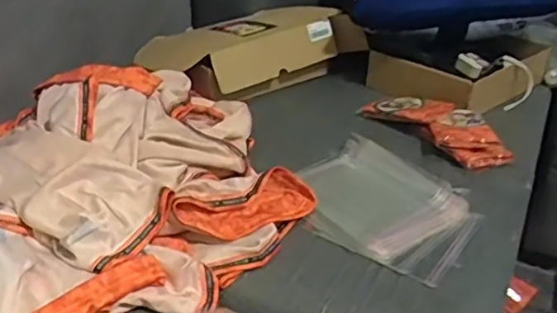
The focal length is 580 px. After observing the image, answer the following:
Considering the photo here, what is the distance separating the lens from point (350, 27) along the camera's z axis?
1062 mm

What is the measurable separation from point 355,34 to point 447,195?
420 mm

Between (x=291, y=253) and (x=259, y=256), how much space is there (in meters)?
0.043

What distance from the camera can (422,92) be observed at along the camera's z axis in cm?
103.6

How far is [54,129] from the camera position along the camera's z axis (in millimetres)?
726

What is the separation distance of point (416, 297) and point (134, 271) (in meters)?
0.295

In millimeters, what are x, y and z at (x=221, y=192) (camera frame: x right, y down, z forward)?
(-69, 43, 688)

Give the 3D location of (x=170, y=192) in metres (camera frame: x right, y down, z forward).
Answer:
(-0.124, 0.042, 0.656)

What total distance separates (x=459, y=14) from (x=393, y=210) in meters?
0.442

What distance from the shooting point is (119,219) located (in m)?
0.643

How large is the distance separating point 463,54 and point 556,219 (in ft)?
1.257

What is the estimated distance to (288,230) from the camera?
27.63 inches

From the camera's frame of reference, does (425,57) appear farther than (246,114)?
Yes

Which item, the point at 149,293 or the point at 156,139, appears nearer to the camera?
the point at 149,293

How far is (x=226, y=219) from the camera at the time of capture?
2.270 feet

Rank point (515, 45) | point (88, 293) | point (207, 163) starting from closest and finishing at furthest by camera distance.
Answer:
point (88, 293)
point (207, 163)
point (515, 45)

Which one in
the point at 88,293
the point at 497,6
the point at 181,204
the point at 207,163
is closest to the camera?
the point at 88,293

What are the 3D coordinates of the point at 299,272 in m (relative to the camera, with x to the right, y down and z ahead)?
(0.023, 0.132, 0.650)

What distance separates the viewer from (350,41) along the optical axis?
1.099 m

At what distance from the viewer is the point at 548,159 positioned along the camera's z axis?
1.105 m

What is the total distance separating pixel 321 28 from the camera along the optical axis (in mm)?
1083

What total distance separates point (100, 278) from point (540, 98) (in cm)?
85.6

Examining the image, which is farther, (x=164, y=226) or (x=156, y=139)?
(x=156, y=139)
